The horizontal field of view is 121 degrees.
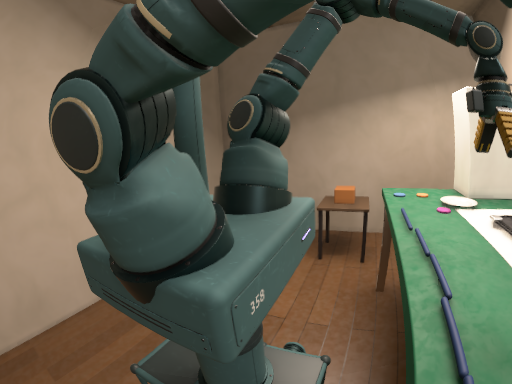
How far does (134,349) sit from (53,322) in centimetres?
75.3

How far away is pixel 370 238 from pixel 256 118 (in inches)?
93.96

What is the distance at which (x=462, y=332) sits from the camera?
0.843 ft

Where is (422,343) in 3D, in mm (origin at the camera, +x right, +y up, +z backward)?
(271, -246, -272)

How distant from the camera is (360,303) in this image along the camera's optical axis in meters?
1.395

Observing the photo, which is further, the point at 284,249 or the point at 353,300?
the point at 353,300

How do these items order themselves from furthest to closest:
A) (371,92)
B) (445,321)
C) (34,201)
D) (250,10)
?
1. (371,92)
2. (34,201)
3. (445,321)
4. (250,10)

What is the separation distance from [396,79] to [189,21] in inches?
106.79

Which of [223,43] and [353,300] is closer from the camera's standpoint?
[223,43]

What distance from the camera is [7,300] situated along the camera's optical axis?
83.8 cm

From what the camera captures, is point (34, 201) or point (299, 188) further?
point (299, 188)

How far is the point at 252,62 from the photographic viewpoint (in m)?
2.733

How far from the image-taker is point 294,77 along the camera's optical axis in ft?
1.503

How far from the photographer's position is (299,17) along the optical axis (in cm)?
226.0

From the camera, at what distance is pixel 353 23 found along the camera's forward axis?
6.909 feet

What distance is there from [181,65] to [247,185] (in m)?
0.293

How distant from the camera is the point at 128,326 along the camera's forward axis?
1.274 m

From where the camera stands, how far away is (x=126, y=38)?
5.12 inches

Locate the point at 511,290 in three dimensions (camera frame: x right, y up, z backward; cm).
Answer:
(57.1, -22.0, -28.6)

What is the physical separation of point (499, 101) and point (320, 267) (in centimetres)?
191.1

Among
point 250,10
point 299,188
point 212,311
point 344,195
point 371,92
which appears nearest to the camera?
point 250,10

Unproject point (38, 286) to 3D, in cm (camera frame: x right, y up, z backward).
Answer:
(-147.7, -64.2, -107.8)

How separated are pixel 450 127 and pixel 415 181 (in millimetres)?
730
